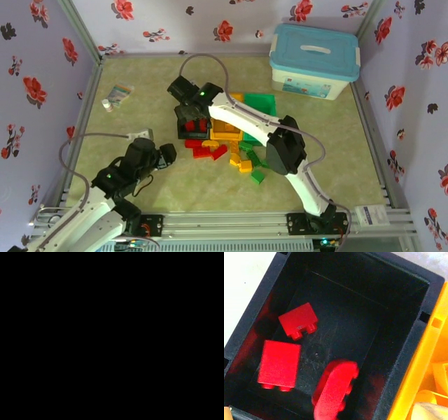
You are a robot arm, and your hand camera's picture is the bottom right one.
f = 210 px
[request] How far ahead, along the approach direction, is the black bin at [359, 266] from the gripper fingers? Roughly is fine.
[reply] 11 centimeters
[request] How far is it, along the gripper's heading, from the fingertips to the orange-yellow bin at [432, 344]? Roughly is fine.
[reply] 6 centimeters
[request] Please check if the fingers are aligned to the black bin at [359, 266] within 3 centimeters.
[reply] no
[request] distance left right from fingers to the orange-yellow bin at [432, 344]? Roughly is fine.
[reply] 8 centimeters to the right
